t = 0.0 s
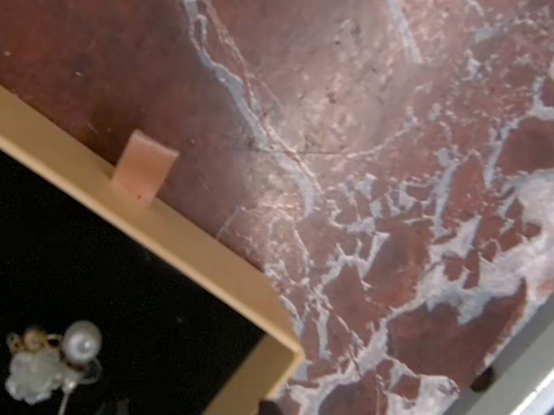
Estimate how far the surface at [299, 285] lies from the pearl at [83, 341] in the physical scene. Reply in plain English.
As the crow flies, the pearl at [83, 341] to the surface at [299, 285] is 5.8 centimeters.

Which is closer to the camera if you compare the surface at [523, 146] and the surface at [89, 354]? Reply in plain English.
Of the surface at [523, 146] and the surface at [89, 354], the shallower in depth is the surface at [89, 354].

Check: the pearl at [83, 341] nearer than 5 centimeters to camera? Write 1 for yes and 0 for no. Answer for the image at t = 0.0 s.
0

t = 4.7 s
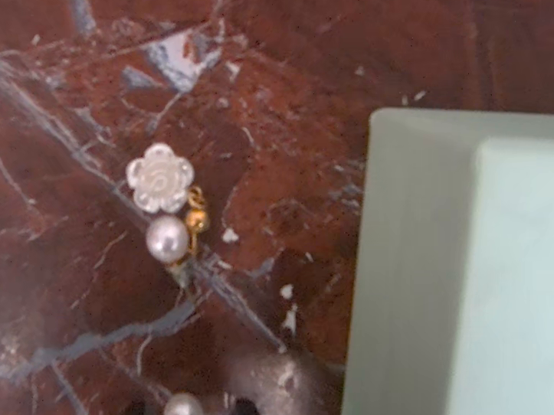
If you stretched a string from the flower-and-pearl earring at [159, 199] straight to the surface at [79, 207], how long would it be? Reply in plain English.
The real-world distance between the flower-and-pearl earring at [159, 199] and the surface at [79, 207] is approximately 1.6 centimeters.

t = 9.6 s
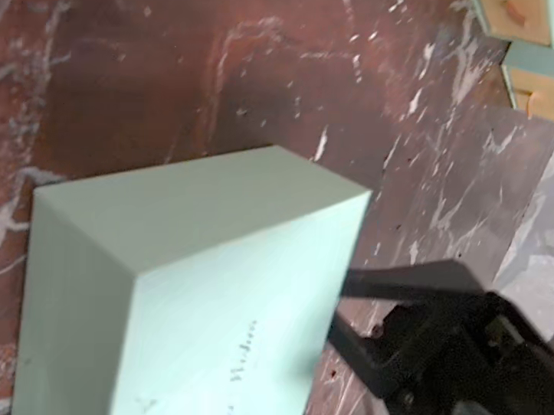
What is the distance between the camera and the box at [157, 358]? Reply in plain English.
From where the picture was taken, the box at [157, 358] is about 10.4 centimeters away.

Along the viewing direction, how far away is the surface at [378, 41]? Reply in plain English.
The picture puts the surface at [378, 41] at a depth of 20.8 centimeters.

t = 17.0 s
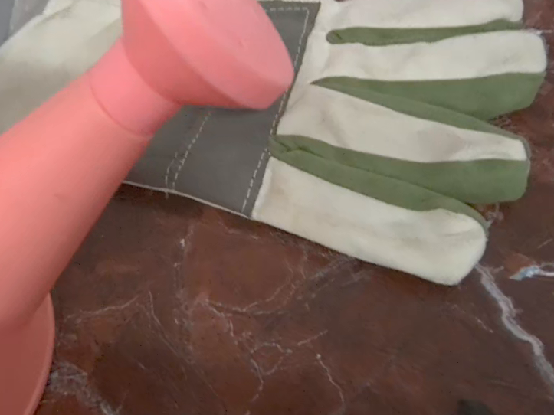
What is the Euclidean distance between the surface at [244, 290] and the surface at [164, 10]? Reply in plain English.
The surface at [244, 290] and the surface at [164, 10] are 12.4 centimeters apart.

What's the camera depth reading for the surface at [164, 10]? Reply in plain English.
The surface at [164, 10] is at a depth of 8.1 centimeters.

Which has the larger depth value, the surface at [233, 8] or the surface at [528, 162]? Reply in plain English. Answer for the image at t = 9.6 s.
Seen from the camera, of the surface at [233, 8] and the surface at [528, 162] the further one is the surface at [528, 162].

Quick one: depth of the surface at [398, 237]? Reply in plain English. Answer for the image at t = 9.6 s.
The distance between the lens and the surface at [398, 237] is 32.9 centimeters.

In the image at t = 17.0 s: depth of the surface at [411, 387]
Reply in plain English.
Relative to the camera, the surface at [411, 387] sits at a depth of 17.5 centimeters.

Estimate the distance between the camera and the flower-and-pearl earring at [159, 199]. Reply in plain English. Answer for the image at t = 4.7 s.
The camera sees the flower-and-pearl earring at [159, 199] at a depth of 9.2 centimeters.

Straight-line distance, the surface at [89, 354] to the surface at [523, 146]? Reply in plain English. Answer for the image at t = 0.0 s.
Going straight from the surface at [89, 354] to the surface at [523, 146] covers 11.5 centimeters.

